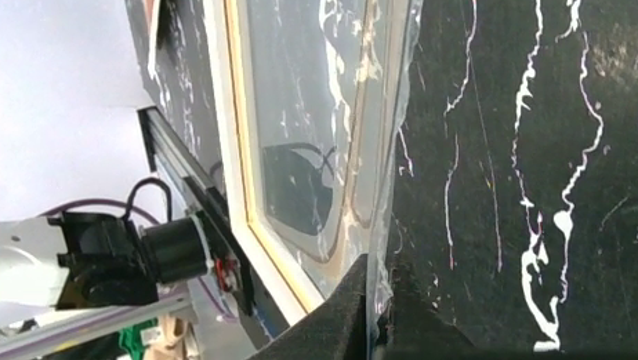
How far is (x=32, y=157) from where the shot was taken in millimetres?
837

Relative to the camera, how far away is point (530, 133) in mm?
163

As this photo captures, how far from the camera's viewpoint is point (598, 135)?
141 mm

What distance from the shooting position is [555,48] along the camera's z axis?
0.147 metres

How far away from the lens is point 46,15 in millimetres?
771

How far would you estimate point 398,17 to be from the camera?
0.212m

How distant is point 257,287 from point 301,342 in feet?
1.506

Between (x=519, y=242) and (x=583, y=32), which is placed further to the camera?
(x=519, y=242)

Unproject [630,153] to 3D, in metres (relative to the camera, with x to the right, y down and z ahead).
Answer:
(0.074, -0.006, 0.133)

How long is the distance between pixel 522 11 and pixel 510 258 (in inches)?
3.05

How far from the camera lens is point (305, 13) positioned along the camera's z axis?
0.284 m

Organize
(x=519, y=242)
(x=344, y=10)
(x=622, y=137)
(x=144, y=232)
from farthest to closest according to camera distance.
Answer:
(x=144, y=232)
(x=344, y=10)
(x=519, y=242)
(x=622, y=137)

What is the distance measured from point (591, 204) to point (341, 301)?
8.0 centimetres

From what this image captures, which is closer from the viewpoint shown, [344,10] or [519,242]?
[519,242]

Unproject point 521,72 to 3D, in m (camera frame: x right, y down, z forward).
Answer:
(0.056, -0.030, 0.161)

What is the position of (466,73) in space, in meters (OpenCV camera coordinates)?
(0.047, -0.034, 0.185)

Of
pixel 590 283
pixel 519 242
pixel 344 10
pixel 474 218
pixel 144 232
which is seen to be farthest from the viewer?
pixel 144 232

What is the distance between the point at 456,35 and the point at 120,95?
28.67 inches

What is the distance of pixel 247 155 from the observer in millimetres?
406

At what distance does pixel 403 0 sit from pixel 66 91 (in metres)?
0.703

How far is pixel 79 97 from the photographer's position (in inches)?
32.49

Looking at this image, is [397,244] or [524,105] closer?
[524,105]

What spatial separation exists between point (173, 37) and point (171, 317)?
0.565 m
